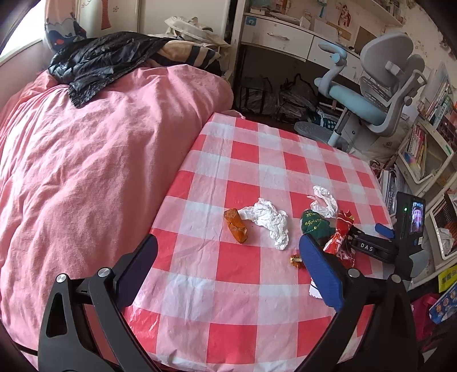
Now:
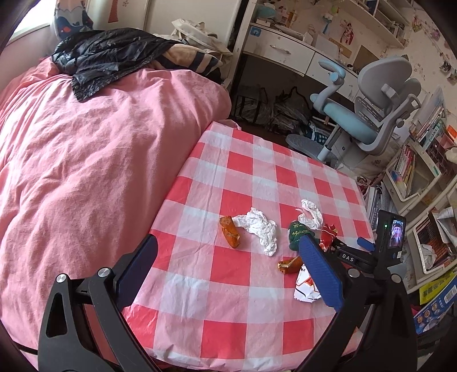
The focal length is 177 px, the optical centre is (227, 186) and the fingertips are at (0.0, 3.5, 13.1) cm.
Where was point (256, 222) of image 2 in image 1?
[265, 213]
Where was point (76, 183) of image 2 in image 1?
[73, 187]
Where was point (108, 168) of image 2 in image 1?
[105, 169]
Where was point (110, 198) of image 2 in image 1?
[107, 198]
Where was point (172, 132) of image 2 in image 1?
[170, 126]
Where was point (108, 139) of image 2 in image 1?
[105, 140]
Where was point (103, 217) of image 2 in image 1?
[101, 219]
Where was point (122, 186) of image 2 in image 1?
[119, 185]
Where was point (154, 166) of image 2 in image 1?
[152, 162]
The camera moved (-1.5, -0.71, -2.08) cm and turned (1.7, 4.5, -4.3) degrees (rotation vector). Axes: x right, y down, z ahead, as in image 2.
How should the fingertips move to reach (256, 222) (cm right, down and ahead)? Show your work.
In image 1: (265, 213)
Lens distortion: small
Corrected for the turn = (265, 213) rotated by (-1.7, -4.5, 4.3) degrees = (249, 220)
Shift in x = 249 - 256 = -7 px, too small to triangulate
Estimated depth: about 27.6 cm
Right of the camera: about 4.7 cm
Down from the camera: about 5.8 cm
From the fingertips = (right, down, depth) - fingertips = (4.7, 5.8, 27.6) - (0.0, 3.5, 13.1) = (4.7, 2.3, 14.5) cm
Between the fingers? no
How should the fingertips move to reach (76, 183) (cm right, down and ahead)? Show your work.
In image 1: (73, 187)
Lens distortion: too large to triangulate
Estimated depth: about 17.4 cm
Right of the camera: about -20.5 cm
Down from the camera: about -0.3 cm
From the fingertips = (right, down, depth) - fingertips = (-20.5, -0.3, 17.4) - (0.0, 3.5, 13.1) = (-20.5, -3.8, 4.3) cm
Between the fingers? no
